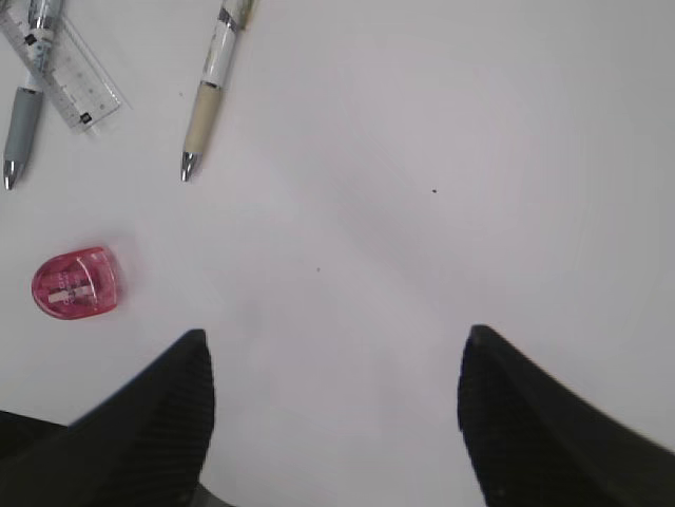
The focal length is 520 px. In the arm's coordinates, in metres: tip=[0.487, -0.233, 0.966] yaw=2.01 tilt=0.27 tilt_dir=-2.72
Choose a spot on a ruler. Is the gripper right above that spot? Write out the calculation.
Ruler: pixel (76, 83)
Going straight down, the gripper lands at: (327, 230)
Gap right in the image ≈ -0.138 m
Gap up in the image ≈ 0.081 m
Image right, in the arm's axes = (cos(yaw), sin(yaw)) = (cos(2.01), sin(2.01)) = (-0.425, 0.905)
Image up, in the arm's axes = (-sin(yaw), cos(yaw)) = (-0.905, -0.425)
Move = gap right * image right + gap up * image up = -0.138 * (-0.425, 0.905) + 0.081 * (-0.905, -0.425) = (-0.015, -0.159) m
Goal = tip + move = (0.487, -0.233) + (-0.015, -0.159) = (0.472, -0.392) m
Distance to move = sqrt((-0.015)^2 + (-0.159)^2) = 0.160 m
Lined up (within 0.02 m)? 0.160 >= 0.02, so no
